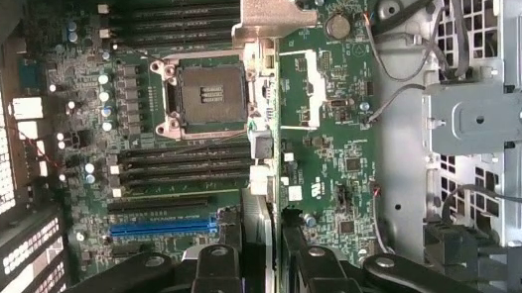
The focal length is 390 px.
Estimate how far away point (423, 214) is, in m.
0.37
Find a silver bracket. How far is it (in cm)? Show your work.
Pixel: (473, 118)
Endpoints: (488, 84), (490, 152)
Size in pixels = √((490 - 488)² + (152 - 84)²) = 68 px
Physical size ≈ 4.7 cm
Distance = focal length · physical size / size in pixels = 390 · 4.7 / 68 = 27.0 cm
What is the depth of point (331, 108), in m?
0.35
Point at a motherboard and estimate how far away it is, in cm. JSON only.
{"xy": [170, 123], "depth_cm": 34.0}
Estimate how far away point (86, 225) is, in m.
0.35
